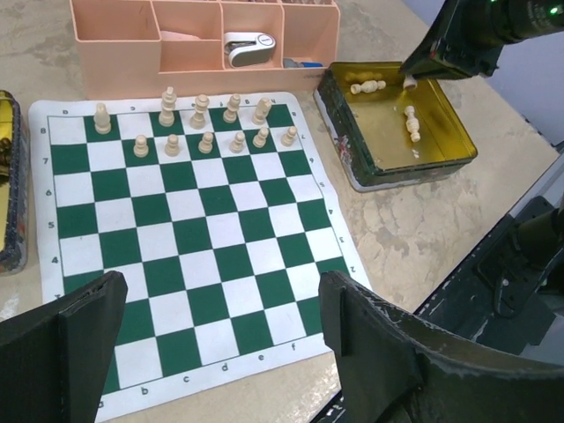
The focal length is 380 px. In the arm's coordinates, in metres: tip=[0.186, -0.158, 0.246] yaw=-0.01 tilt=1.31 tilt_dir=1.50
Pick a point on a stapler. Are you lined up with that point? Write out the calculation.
Stapler: at (249, 48)
Going straight down, the gripper lands at: (178, 354)
Gap right in the picture ≈ 0.053 m
Gap up in the picture ≈ 0.354 m
Picture right, in the arm's axes = (cos(yaw), sin(yaw)) = (cos(-0.01), sin(-0.01)) = (1.000, -0.010)
Picture up, in the arm's axes = (-sin(yaw), cos(yaw)) = (0.010, 1.000)
Move = gap right × picture right + gap up × picture up = 0.053 × (1.000, -0.010) + 0.354 × (0.010, 1.000) = (0.057, 0.353) m
Goal = tip + move = (0.186, -0.158) + (0.057, 0.353) = (0.243, 0.195) m
Length of the move = √(0.057² + 0.353²) = 0.358 m
Lined up (within 0.02 m)? 0.358 ≥ 0.02, so no
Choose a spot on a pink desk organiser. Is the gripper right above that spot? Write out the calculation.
Pink desk organiser: at (133, 44)
Going straight down, the gripper lands at: (178, 354)
Gap right in the picture ≈ -0.078 m
Gap up in the picture ≈ 0.287 m
Picture right, in the arm's axes = (cos(yaw), sin(yaw)) = (cos(-0.01), sin(-0.01)) = (1.000, -0.010)
Picture up, in the arm's axes = (-sin(yaw), cos(yaw)) = (0.010, 1.000)
Move = gap right × picture right + gap up × picture up = -0.078 × (1.000, -0.010) + 0.287 × (0.010, 1.000) = (-0.075, 0.288) m
Goal = tip + move = (0.186, -0.158) + (-0.075, 0.288) = (0.111, 0.130) m
Length of the move = √((-0.075)² + 0.288²) = 0.298 m
Lined up (within 0.02 m)? 0.298 ≥ 0.02, so no
